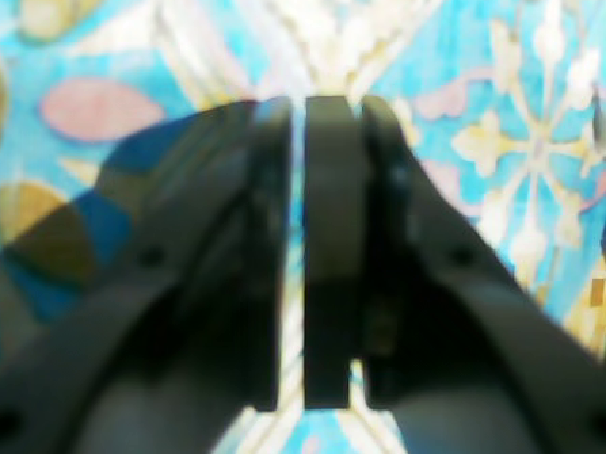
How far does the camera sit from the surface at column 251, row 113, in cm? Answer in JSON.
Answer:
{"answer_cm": 11.4}
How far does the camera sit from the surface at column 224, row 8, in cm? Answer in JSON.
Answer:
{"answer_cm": 10.7}
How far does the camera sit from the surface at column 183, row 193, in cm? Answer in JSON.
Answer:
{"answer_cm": 9.3}
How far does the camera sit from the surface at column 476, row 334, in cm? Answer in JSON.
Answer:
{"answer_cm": 7.3}
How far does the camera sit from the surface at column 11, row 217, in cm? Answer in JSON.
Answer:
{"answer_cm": 9.3}
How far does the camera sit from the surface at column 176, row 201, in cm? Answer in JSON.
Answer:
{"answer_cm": 9.1}
